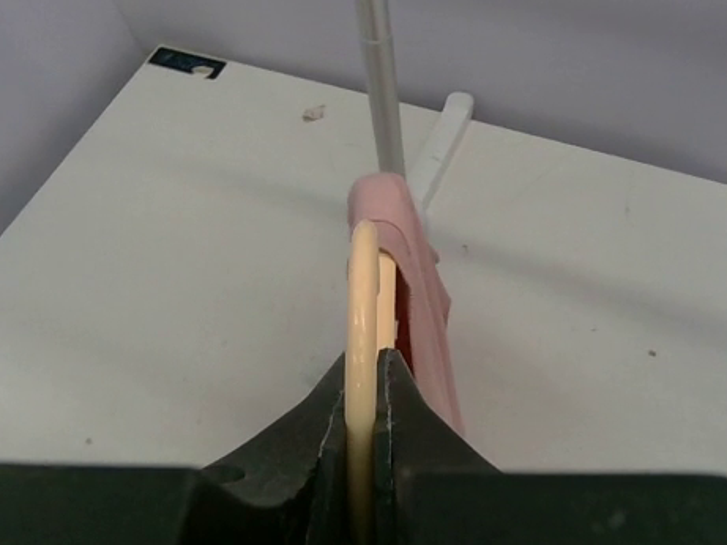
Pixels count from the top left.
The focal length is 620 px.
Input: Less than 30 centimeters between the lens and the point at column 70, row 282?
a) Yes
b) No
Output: b
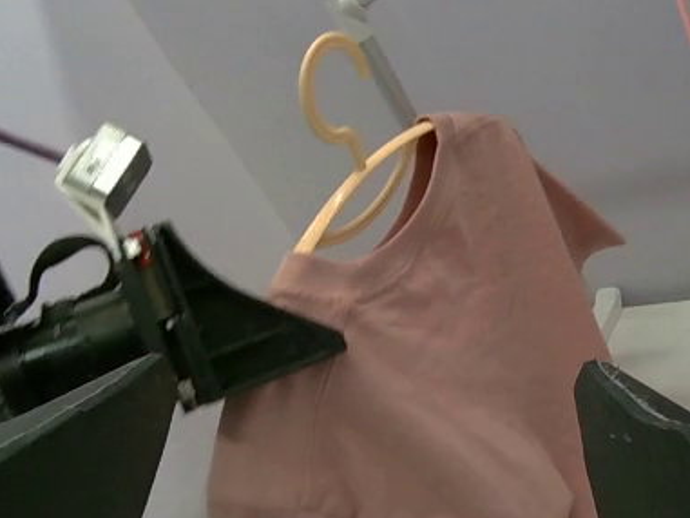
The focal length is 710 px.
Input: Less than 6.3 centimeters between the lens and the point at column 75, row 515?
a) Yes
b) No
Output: b
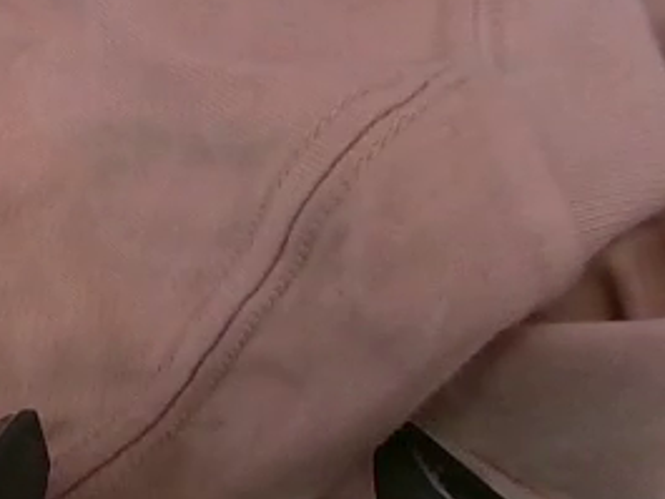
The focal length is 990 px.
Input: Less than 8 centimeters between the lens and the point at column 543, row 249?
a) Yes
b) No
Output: b
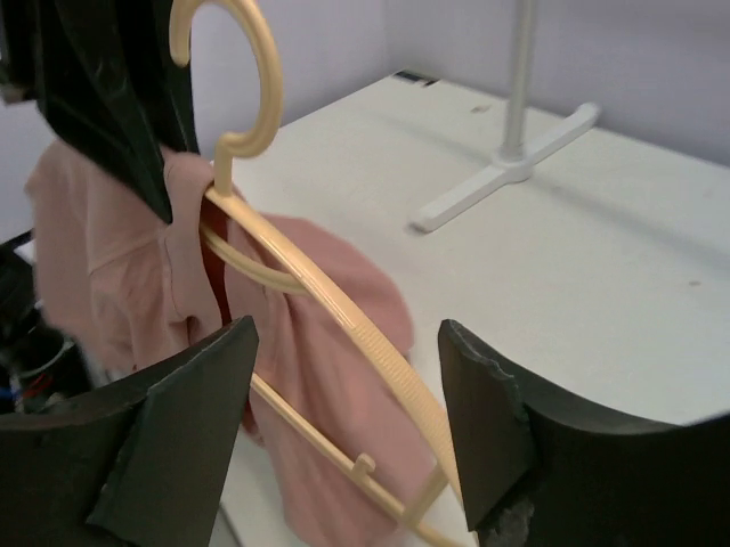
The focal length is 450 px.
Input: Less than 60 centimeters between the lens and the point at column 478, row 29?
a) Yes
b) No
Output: b
